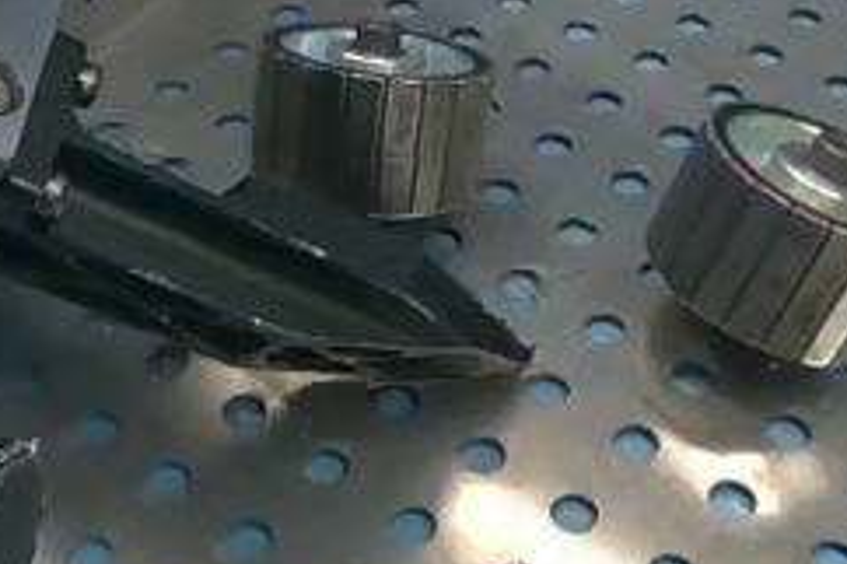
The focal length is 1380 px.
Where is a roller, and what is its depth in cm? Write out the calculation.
Location: (369, 117)
Endpoints: (253, 122), (488, 122)
Size in the image = 488 − 253 = 235 px
Physical size ≈ 3.7 cm
Distance from the camera = focal length × physical size ÷ size in the image = 1380 × 3.7 ÷ 235 = 21.7 cm
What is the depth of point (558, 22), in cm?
27.4
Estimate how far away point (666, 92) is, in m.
0.260
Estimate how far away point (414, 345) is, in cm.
19.4
